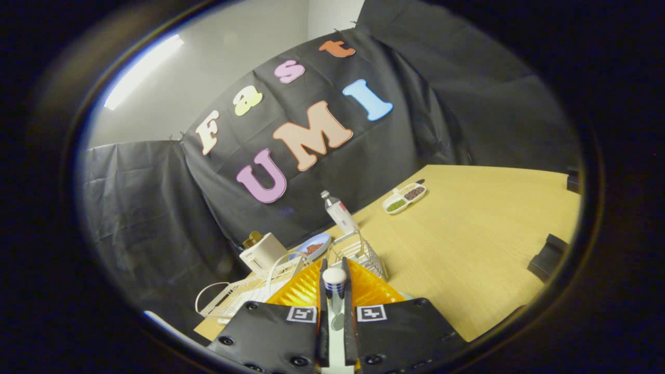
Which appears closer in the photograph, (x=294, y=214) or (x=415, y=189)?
(x=415, y=189)

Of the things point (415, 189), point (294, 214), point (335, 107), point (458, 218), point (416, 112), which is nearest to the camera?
point (458, 218)

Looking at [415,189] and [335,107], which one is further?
[335,107]

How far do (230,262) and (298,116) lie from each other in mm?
1090

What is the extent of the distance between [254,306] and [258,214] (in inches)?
40.15

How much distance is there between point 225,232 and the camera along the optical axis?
0.95 m

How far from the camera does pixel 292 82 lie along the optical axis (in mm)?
778

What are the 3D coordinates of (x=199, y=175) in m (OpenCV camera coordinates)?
(-0.975, -0.146, 0.904)

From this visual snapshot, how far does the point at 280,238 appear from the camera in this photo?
100.3 cm

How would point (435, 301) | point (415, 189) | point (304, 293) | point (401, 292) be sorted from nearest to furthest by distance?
point (304, 293) → point (435, 301) → point (401, 292) → point (415, 189)

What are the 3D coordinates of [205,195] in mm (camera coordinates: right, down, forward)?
(-917, 14, 926)

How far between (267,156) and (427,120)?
35.00 inches

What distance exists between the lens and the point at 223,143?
35.02 inches

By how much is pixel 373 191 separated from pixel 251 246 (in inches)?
25.49

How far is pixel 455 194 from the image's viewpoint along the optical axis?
360 millimetres

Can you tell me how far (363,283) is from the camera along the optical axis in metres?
0.10

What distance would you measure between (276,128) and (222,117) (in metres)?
0.48

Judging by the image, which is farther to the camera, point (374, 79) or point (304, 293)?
point (374, 79)

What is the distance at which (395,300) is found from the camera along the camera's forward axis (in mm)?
74

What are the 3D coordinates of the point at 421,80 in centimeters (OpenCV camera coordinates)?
(44.4, -68.3, 61.4)

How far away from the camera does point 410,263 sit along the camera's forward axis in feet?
0.86

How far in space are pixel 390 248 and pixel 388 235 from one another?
64 millimetres

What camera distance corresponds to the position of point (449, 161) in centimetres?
69.4
